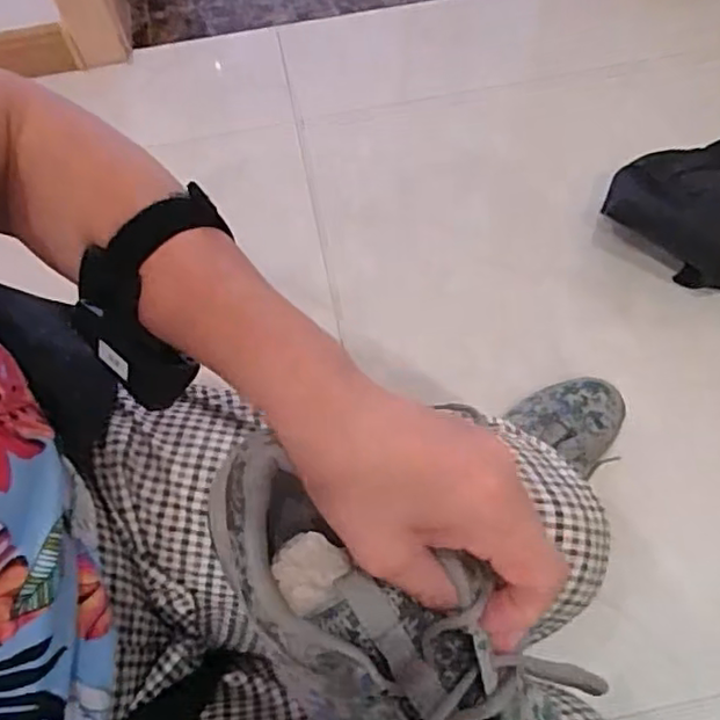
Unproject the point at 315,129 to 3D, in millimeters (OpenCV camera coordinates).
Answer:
(-64, -333, 1015)

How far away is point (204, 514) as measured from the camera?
424 millimetres

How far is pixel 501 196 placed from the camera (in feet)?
3.181

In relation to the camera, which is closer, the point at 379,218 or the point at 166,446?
the point at 166,446

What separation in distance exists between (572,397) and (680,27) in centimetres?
64.4

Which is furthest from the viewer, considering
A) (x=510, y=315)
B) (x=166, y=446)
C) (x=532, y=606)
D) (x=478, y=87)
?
(x=478, y=87)

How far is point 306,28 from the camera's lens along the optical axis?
1075 mm

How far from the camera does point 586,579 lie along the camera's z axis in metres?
0.403

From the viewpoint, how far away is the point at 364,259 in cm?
94.3

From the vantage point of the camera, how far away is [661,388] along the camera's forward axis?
2.885ft

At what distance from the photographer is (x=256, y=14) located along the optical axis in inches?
43.18

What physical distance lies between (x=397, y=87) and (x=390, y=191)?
0.176 m

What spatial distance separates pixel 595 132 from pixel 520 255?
0.726ft

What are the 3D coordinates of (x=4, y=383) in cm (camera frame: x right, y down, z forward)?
(-16.3, 1.0, 32.4)

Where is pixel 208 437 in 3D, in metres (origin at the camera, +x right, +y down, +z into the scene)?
(-0.094, 0.047, 0.440)

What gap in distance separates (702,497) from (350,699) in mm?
658

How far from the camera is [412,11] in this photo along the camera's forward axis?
3.563 feet

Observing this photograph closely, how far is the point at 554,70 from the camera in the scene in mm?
1048

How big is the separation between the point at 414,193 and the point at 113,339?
0.687 meters

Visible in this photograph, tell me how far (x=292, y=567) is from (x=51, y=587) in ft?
0.352

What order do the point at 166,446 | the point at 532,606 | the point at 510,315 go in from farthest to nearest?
1. the point at 510,315
2. the point at 166,446
3. the point at 532,606

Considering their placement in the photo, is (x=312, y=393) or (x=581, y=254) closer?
(x=312, y=393)

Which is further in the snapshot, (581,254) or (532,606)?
(581,254)
